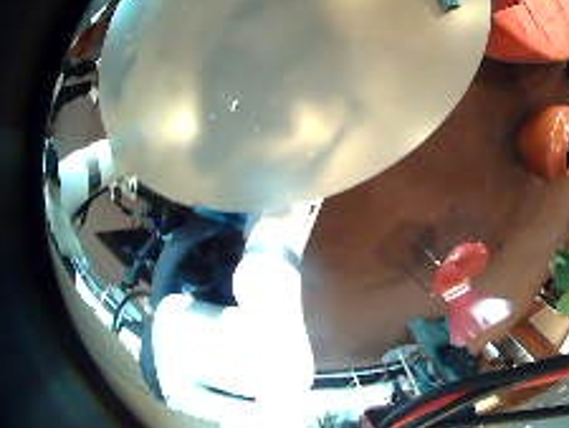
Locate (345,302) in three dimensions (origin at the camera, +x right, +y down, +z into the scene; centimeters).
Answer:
(46.4, 80.1, 161.1)

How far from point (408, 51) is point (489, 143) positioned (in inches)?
54.07

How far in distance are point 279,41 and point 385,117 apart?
201mm

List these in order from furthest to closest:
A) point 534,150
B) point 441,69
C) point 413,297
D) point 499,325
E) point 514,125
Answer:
point 499,325, point 413,297, point 514,125, point 534,150, point 441,69

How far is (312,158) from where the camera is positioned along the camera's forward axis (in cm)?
29.1

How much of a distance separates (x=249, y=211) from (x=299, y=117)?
6.98 inches

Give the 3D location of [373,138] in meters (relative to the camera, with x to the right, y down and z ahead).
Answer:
(0.129, -0.118, 0.257)

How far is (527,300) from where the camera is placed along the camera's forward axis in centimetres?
175.0

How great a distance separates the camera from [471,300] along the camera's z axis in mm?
778

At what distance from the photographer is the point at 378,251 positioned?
1.30 metres

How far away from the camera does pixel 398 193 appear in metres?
1.06

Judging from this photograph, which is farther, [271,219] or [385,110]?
[271,219]

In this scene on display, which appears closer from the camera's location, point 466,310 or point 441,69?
point 441,69

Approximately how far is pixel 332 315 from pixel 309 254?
2.564ft

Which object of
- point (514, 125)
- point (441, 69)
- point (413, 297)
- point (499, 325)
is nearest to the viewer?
point (441, 69)

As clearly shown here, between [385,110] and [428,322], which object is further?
[428,322]

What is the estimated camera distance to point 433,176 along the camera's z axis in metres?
0.95

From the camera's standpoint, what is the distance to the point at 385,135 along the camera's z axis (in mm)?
251

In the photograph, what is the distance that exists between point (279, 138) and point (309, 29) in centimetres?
16.8

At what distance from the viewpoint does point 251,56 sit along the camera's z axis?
23.7 cm

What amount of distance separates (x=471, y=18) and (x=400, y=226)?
4.189 feet

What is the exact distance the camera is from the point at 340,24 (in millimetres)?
188

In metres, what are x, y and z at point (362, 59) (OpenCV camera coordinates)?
(0.090, -0.224, 0.205)
